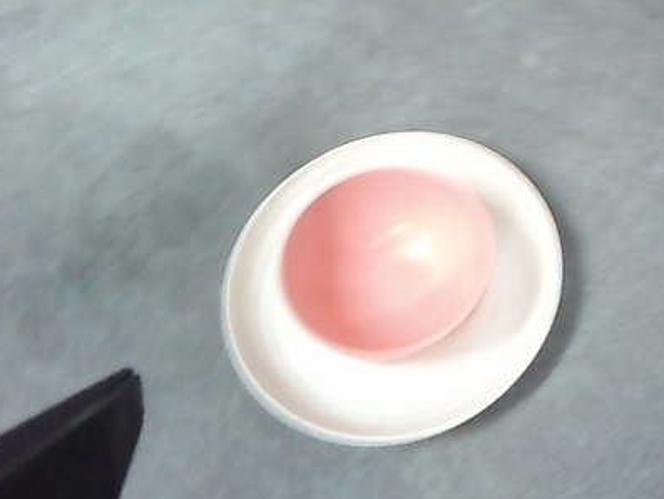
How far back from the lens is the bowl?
around 0.455 metres
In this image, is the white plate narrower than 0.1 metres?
no
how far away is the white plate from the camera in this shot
around 0.421 metres
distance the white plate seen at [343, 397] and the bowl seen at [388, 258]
around 0.086 metres
